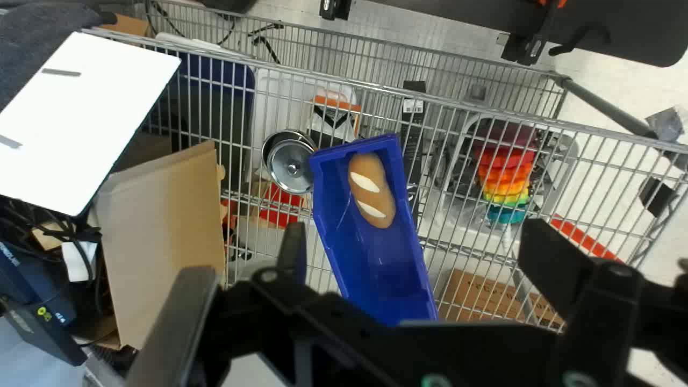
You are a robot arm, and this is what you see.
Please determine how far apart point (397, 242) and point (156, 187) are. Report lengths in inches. 16.7 inches.
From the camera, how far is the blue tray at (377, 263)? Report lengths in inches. 28.3 inches.
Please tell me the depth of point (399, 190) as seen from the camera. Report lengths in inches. 22.9 inches.
